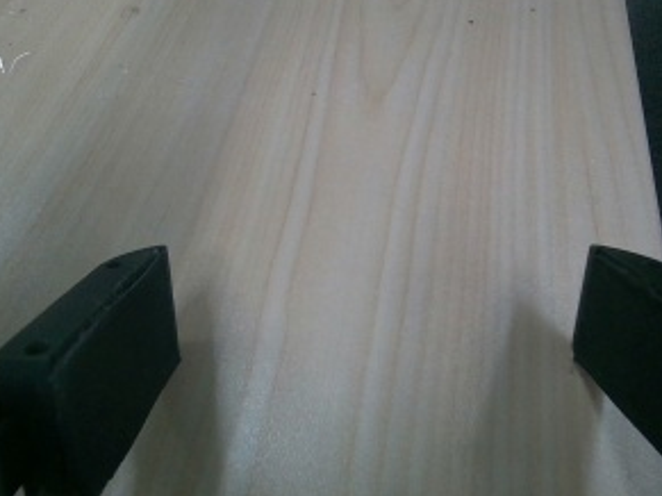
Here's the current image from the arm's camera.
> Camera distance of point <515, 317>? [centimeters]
Around 11 centimeters.
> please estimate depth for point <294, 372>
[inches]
Around 4 inches.
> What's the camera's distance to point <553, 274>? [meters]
Around 0.11 meters.
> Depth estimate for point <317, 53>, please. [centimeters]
Around 14 centimeters.
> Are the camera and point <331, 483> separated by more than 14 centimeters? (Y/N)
N.
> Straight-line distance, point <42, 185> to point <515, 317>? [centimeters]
Around 12 centimeters.
